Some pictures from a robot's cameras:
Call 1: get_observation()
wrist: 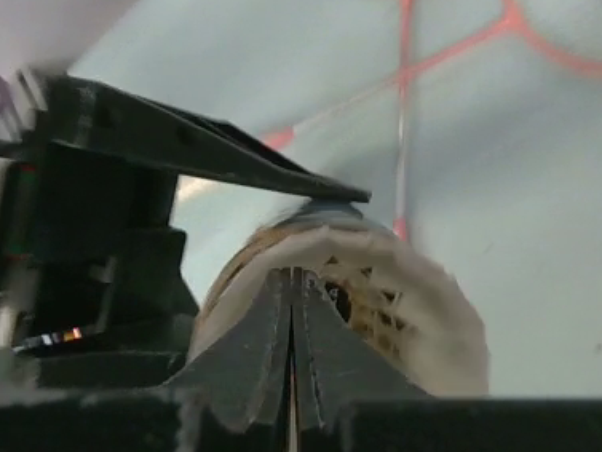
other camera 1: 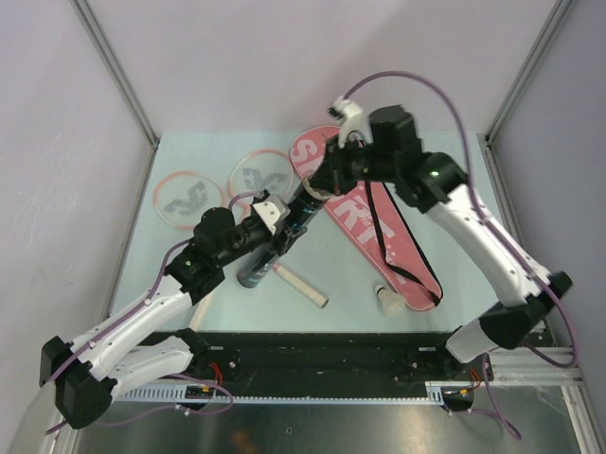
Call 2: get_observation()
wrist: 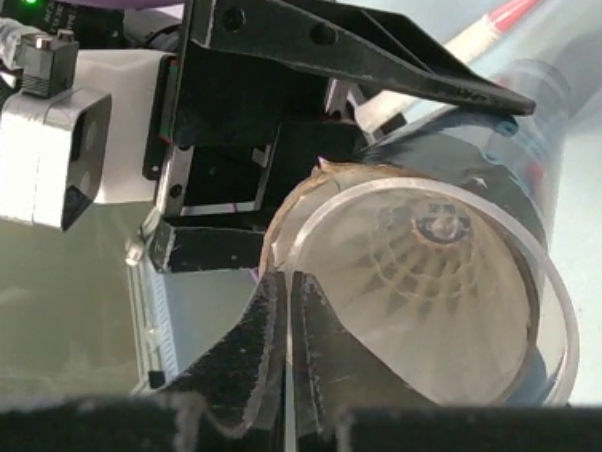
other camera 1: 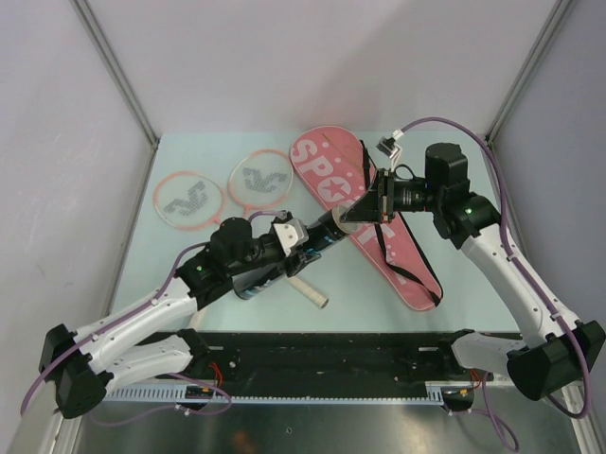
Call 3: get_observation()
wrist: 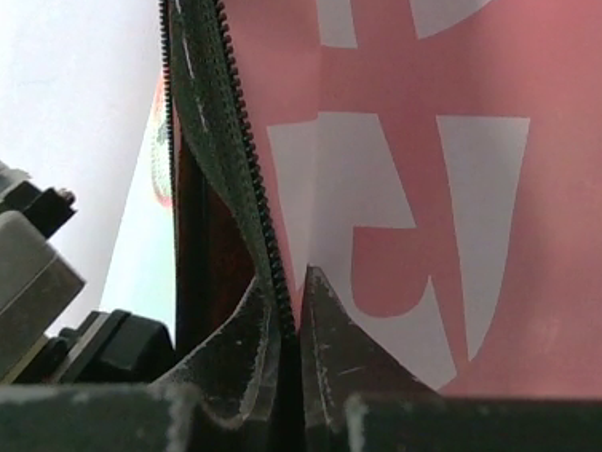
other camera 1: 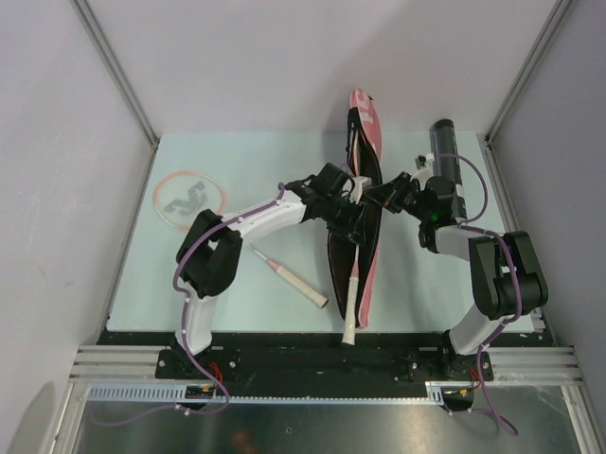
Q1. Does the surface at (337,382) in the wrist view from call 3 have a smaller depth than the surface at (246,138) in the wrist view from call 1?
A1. yes

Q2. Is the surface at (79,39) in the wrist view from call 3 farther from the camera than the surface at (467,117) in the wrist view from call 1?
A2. yes

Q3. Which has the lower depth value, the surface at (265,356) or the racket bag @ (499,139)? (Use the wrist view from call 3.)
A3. the surface at (265,356)

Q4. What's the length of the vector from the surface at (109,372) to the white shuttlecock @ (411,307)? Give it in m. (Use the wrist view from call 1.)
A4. 0.121 m

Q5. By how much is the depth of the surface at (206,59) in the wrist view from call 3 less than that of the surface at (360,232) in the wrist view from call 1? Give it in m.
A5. 0.033 m

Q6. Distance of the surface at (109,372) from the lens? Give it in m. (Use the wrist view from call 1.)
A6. 0.222 m

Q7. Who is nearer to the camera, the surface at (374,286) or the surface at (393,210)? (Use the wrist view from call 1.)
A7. the surface at (374,286)

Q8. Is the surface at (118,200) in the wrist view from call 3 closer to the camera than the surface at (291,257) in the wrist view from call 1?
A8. no

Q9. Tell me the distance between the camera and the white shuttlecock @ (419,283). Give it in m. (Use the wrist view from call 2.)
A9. 0.174 m

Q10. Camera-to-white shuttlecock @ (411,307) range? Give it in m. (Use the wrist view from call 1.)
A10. 0.153 m

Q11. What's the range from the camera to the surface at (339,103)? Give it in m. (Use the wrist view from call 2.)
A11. 0.281 m

